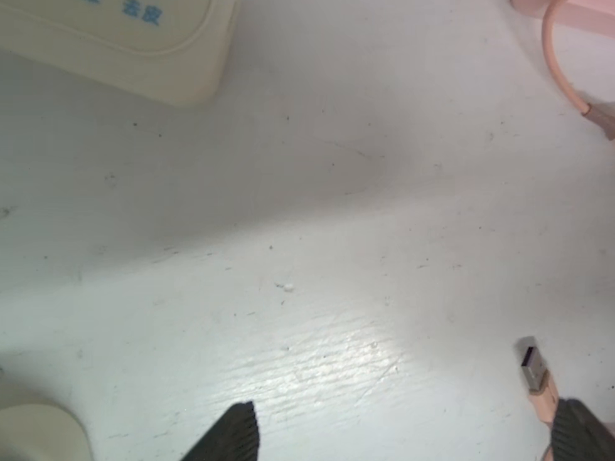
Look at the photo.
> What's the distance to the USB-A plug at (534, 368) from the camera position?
around 17.3 cm
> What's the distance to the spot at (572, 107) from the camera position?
around 15.6 cm
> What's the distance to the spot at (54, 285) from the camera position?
around 15.9 cm
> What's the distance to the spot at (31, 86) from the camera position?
around 14.6 cm
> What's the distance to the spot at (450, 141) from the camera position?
around 15.6 cm
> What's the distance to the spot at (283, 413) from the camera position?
around 17.4 cm
